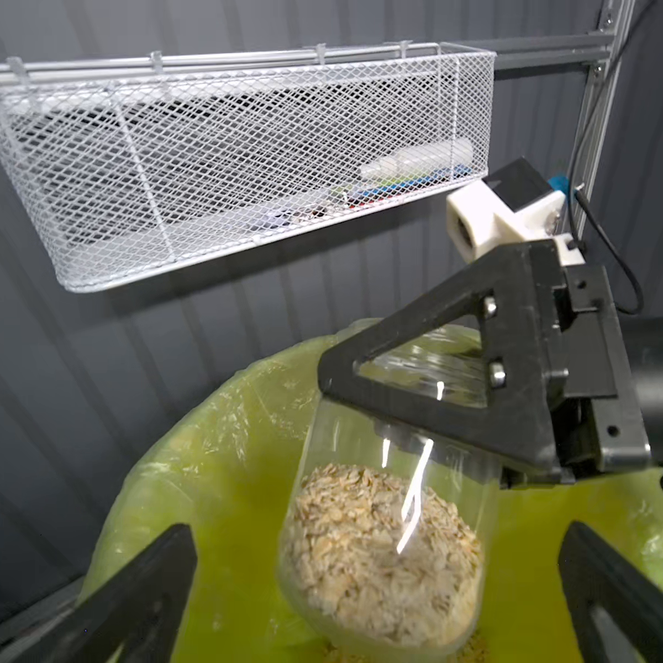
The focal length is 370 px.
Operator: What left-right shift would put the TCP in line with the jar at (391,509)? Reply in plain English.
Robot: Lining my fingers up with the jar at (391,509) takes a sideways move of 0.6 cm right.
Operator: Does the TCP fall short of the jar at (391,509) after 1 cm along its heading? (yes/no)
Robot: yes
